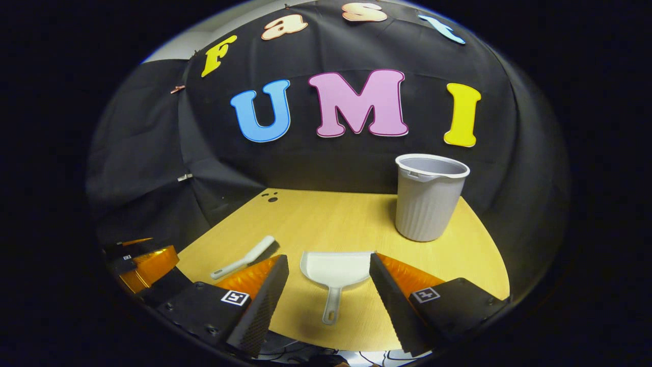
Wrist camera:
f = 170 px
Roughly how far is the spot at 239,185 from the spot at 216,253 in the actual scene, in cm?
Answer:
53.6 centimetres
Estimate the camera's range to the spot at 380,137. Give it in cm.
Answer:
60.6 centimetres
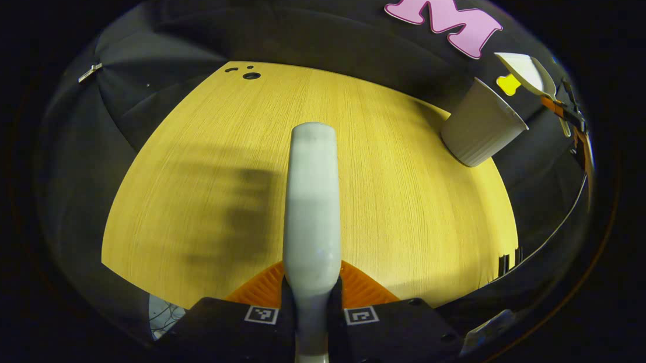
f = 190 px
Roughly how far is the spot at 417,73 from the spot at 215,83 in the actual scene, in cm?
Answer:
62.9 centimetres
Estimate the camera's range to the spot at 215,83. Give it in cm.
Answer:
38.7 centimetres
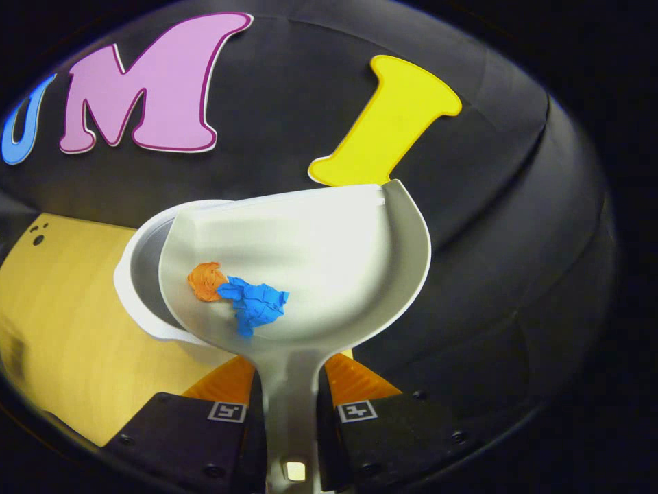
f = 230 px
Roughly how far is the spot at 235,349 from the spot at 248,215 in the actual scene, in cm?
Answer:
13.0 centimetres
Estimate the camera's range to the spot at 350,112. Give it in cm.
Answer:
24.3 centimetres
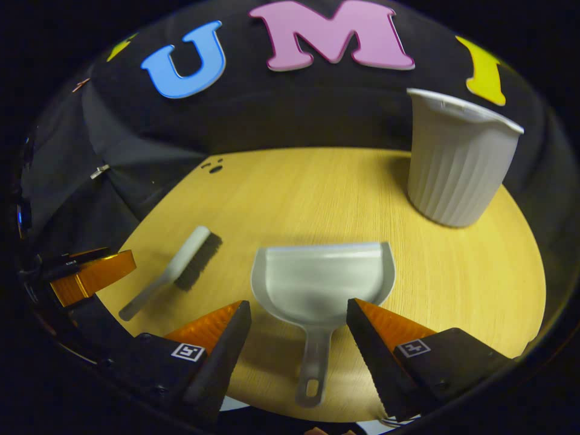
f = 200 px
Roughly how far is the spot at 285,304 from the spot at 293,261 in the actual scene, in cm?
Answer:
8.0 centimetres
Estimate the camera's range to the spot at 370,84. Give it in cm.
Answer:
36.5 centimetres
